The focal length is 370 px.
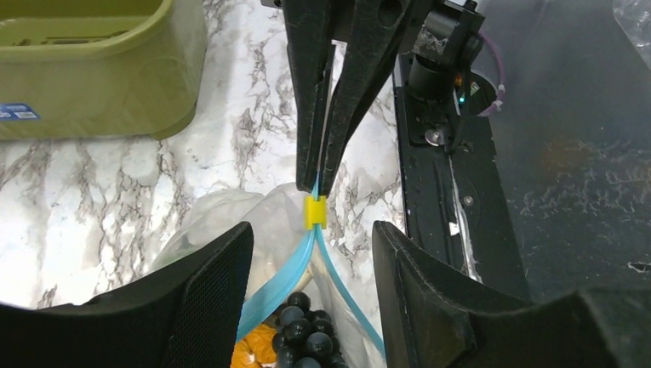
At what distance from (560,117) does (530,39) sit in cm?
17.2

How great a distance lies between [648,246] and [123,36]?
0.600 m

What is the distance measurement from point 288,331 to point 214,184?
233 millimetres

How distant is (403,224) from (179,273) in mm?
360

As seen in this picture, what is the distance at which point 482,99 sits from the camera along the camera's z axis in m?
0.529

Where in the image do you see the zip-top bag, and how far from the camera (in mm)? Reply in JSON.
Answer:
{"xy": [221, 212], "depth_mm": 419}

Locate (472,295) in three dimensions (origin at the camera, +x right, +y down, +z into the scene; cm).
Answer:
(3.0, 2.3, 7.5)

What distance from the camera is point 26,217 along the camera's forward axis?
428 mm

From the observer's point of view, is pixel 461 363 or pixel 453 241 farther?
pixel 453 241

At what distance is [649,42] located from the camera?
1.910 ft

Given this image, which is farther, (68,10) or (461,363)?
(68,10)

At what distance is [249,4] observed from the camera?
644 mm

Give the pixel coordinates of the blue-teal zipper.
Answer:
(264, 293)

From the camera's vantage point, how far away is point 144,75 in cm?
38.7

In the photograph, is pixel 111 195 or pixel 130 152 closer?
pixel 111 195

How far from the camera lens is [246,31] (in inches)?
23.90

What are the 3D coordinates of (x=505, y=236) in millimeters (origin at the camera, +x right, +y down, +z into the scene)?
(207, 60, 417)

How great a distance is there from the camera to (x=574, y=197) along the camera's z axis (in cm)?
44.6

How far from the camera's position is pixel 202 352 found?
87 mm
